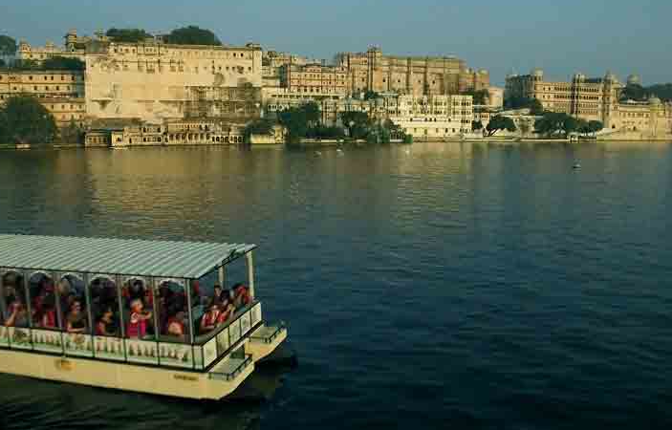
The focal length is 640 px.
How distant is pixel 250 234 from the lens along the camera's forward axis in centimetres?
2973

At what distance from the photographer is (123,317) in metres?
12.0

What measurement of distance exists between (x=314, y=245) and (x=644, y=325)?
13755 millimetres

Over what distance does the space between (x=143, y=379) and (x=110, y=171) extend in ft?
178

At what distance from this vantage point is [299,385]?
1308cm

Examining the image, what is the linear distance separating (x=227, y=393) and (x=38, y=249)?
5324mm

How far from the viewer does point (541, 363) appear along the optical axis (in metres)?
14.4

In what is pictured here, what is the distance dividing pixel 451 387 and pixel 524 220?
23533mm

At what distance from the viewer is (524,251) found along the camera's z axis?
26491mm

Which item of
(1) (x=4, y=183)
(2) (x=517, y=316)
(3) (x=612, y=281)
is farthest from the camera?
(1) (x=4, y=183)

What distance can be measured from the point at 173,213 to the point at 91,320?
2449cm

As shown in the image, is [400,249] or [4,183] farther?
[4,183]

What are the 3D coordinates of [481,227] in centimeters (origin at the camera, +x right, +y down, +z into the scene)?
(723, 65, 3222)

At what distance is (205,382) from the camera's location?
11471 millimetres

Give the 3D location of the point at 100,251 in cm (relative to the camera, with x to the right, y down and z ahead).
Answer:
(-493, 77, 1311)

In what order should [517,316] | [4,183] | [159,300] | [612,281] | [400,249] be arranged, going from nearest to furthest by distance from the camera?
[159,300] → [517,316] → [612,281] → [400,249] → [4,183]

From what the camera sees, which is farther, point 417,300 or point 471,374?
point 417,300

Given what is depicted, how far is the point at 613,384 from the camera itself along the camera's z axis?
13337mm

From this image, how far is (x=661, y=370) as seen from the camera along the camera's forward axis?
14.1 meters

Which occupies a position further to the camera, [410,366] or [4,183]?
[4,183]

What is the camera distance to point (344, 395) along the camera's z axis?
41.6 feet

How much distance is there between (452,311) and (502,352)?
10.1ft

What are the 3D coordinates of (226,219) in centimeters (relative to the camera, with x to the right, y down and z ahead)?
(-593, 23, 3412)
